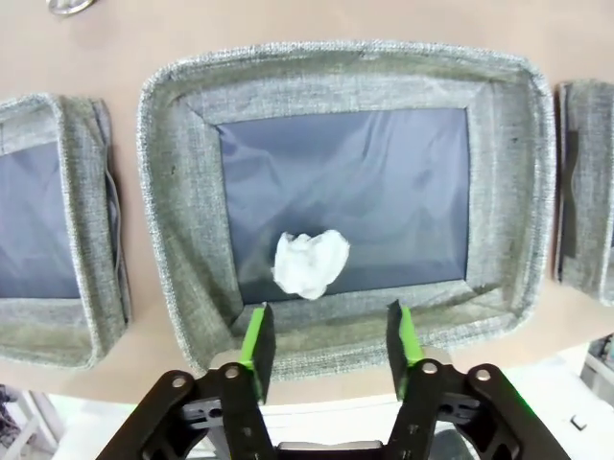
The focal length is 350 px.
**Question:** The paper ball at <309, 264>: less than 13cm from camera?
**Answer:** no

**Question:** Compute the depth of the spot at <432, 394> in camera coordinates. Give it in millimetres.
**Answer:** approx. 93mm

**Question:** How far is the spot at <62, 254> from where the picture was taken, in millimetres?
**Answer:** approx. 277mm

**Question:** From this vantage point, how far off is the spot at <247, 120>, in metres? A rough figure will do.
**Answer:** approx. 0.26m

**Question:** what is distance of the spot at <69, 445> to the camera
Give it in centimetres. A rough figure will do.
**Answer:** approx. 37cm

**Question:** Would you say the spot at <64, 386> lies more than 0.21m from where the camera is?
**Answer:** yes

